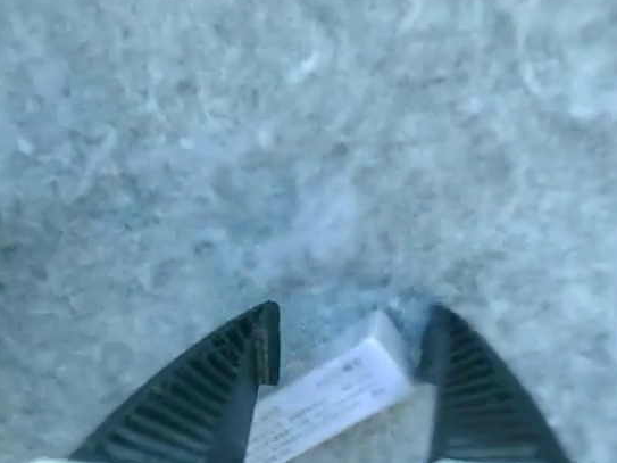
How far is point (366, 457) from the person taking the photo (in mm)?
136

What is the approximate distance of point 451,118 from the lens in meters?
0.106

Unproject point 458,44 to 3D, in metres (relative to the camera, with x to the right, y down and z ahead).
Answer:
(0.030, -0.037, 0.102)

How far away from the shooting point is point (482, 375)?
98mm

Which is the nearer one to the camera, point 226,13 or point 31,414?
point 226,13

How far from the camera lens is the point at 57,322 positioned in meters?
0.141

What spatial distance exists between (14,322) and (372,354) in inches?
3.90

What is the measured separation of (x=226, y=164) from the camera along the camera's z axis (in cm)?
11.9

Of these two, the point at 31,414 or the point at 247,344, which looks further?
the point at 31,414

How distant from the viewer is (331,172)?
4.50 inches

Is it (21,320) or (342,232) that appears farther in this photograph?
(21,320)

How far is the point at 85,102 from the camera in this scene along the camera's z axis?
0.396 ft

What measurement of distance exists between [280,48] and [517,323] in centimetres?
8.1

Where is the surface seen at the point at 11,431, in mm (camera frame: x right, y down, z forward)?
(-89, 60, 156)

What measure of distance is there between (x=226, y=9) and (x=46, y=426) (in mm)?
128

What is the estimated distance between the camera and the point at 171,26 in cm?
11.2
